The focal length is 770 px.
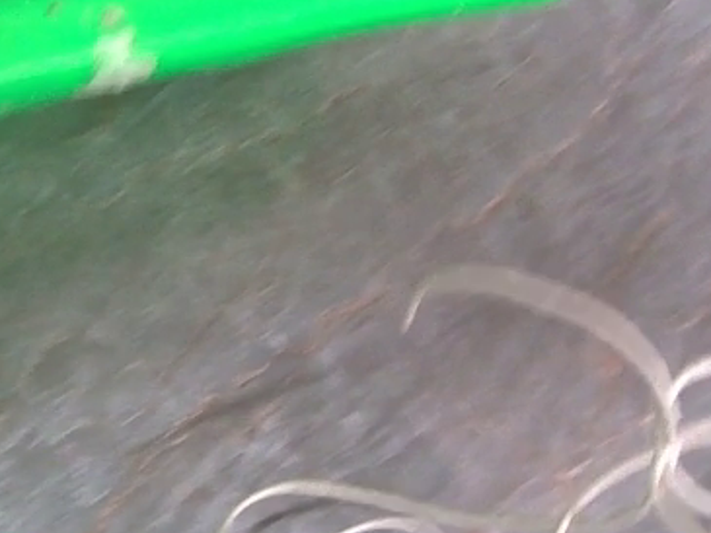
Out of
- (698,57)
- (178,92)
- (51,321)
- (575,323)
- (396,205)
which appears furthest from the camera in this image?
(698,57)

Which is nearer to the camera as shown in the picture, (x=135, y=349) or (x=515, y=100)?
(x=135, y=349)

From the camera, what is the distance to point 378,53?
0.244 meters

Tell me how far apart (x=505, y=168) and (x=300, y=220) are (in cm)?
8.0

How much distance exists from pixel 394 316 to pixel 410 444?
0.125 feet

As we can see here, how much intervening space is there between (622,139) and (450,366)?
120 mm

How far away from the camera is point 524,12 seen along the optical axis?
0.914 ft

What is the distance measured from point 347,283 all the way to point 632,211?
125 mm

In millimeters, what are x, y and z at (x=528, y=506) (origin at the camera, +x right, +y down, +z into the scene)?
(55, 76, 241)

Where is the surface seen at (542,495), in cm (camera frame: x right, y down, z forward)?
(6.0, 7.3, 24.4)

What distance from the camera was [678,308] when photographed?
0.954 ft

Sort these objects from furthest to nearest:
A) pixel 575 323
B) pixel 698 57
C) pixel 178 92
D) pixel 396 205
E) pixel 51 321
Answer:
1. pixel 698 57
2. pixel 575 323
3. pixel 396 205
4. pixel 178 92
5. pixel 51 321

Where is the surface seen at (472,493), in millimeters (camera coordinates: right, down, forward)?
(35, 69, 232)

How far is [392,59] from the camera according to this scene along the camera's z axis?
0.807 feet

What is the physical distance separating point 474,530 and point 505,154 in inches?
4.83

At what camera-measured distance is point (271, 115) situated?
0.221 meters

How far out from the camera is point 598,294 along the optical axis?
271mm

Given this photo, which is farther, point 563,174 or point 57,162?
point 563,174

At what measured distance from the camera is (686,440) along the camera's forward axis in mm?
280

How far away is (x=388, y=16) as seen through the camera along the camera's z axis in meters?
0.127

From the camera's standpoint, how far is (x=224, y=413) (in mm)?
199

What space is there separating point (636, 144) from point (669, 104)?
0.096 feet

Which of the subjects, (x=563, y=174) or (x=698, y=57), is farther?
(x=698, y=57)
